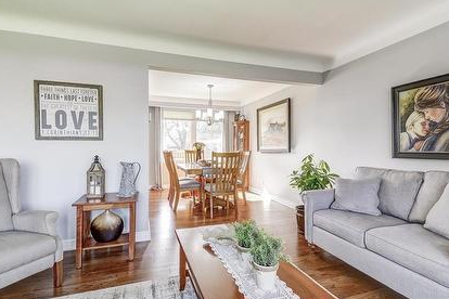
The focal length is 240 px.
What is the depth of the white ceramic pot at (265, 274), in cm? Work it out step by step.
Edges: (265, 265), (265, 290)
Physical span ~ 11.6 cm
Span in the image = 290 - 265 = 25 px
Depth = focal length * physical span / span in the image = 240 * 11.6 / 25 = 111.4 cm
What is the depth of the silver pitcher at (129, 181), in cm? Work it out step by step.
Edges: (130, 162), (128, 197)
Physical span ~ 36.8 cm
Span in the image = sqrt((130 - 128)**2 + (197 - 162)**2) = 35 px
Depth = focal length * physical span / span in the image = 240 * 36.8 / 35 = 252.3 cm
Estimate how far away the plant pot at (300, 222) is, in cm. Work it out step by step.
Edges: (299, 204), (300, 234)
Physical span ~ 36.6 cm
Span in the image = sqrt((300 - 299)**2 + (234 - 204)**2) = 30 px
Depth = focal length * physical span / span in the image = 240 * 36.6 / 30 = 292.8 cm
